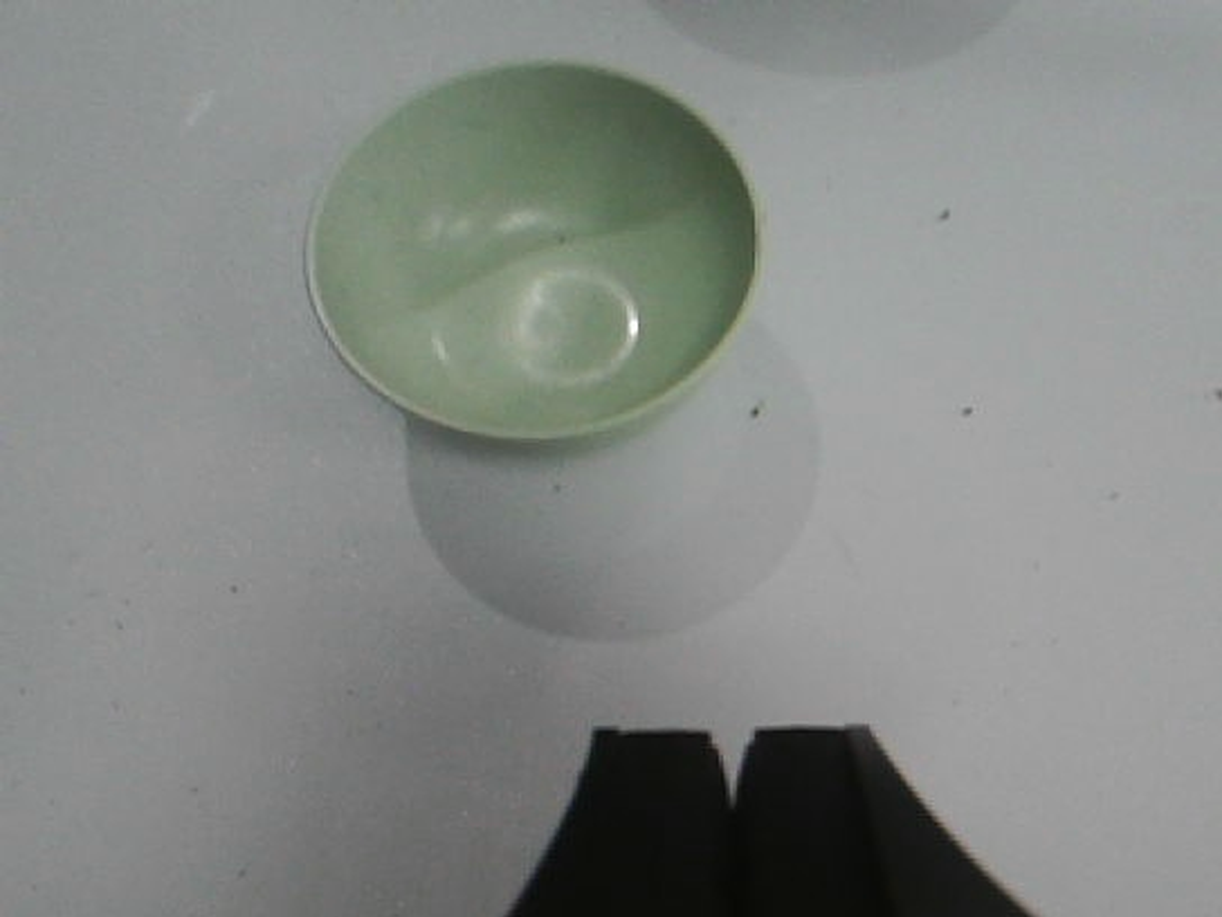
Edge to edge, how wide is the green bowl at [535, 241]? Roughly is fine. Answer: 14 cm
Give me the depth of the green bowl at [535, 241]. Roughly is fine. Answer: 40 cm
